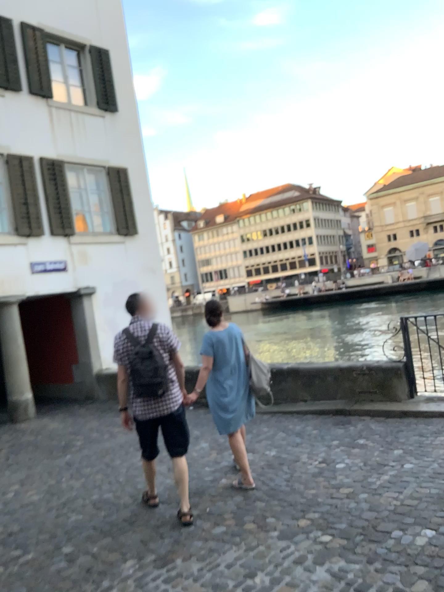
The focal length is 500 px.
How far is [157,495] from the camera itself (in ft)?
13.8

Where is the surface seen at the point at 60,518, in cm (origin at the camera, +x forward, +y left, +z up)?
(396, 127, -181)

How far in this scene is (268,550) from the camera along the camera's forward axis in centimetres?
303

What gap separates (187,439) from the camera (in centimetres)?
398

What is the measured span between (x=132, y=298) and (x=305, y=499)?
6.53 feet

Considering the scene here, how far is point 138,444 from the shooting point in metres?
3.90

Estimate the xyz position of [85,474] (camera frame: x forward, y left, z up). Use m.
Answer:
(4.98, 1.35, -1.84)

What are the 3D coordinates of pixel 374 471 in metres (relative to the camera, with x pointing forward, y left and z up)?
(4.13, -1.27, -1.50)

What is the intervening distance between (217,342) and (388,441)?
2.13 meters

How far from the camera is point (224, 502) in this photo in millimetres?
3895

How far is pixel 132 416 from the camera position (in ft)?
12.3

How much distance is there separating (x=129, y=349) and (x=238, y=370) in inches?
40.3

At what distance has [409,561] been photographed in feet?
8.87

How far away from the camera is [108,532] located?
3604 millimetres

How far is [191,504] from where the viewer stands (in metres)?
3.93
